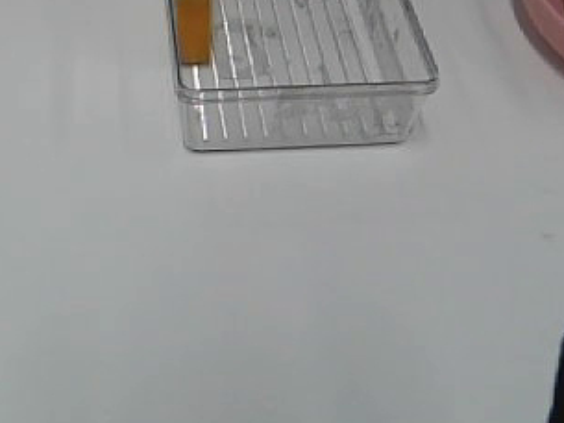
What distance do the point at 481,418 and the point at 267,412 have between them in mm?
90

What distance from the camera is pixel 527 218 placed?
474 mm

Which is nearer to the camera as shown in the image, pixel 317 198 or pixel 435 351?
pixel 435 351

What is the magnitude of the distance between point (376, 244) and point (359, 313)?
4.1 cm

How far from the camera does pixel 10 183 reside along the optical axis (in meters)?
0.45

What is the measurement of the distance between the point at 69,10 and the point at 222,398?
26.7 centimetres

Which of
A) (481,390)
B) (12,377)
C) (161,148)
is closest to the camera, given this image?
(12,377)

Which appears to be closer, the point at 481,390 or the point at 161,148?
the point at 481,390

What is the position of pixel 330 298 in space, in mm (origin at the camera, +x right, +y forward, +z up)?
(22, 428, -40)

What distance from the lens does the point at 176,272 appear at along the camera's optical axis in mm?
426

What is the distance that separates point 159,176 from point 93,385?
120mm

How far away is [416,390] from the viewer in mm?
405

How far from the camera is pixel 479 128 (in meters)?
0.51

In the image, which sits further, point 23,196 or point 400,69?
point 400,69

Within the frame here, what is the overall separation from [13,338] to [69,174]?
9.7 centimetres

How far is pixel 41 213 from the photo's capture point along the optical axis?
438mm

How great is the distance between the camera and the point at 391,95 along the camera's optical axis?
1.515ft

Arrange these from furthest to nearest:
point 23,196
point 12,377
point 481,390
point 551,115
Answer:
point 551,115 → point 23,196 → point 481,390 → point 12,377

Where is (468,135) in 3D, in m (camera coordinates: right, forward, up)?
(0.100, 0.507, 0.041)

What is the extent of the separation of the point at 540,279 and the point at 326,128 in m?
0.13

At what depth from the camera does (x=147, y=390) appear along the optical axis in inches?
15.22

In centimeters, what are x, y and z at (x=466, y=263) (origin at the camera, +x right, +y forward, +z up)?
(8.7, 45.2, -2.4)

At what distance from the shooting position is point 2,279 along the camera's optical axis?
0.41 metres
